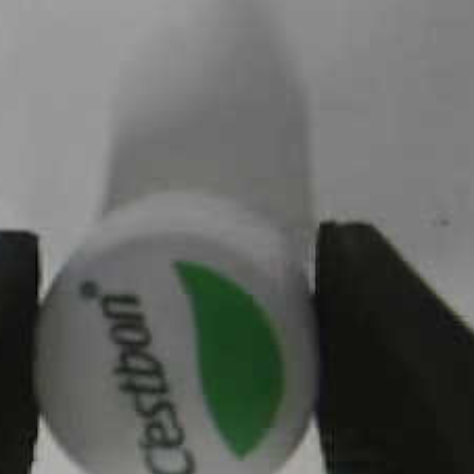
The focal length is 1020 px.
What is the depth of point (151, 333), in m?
0.107
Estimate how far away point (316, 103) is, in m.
0.127
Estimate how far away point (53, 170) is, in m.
0.133
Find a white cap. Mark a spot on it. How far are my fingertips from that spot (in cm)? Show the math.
Where the fingertips would meet: at (181, 304), depth ≈ 12.1 cm
White cap: at (178, 324), depth ≈ 10.7 cm
Ahead = object depth − fingertip depth = 10.7 − 12.1 = -1.4 cm
Right of the fingertips ≈ 0.0 cm
Down from the fingertips ≈ -0.1 cm
Straight-line distance = √(ahead² + right² + down²) = √((-1.4)² + 0.0² + (-0.1)²) = 1.4 cm
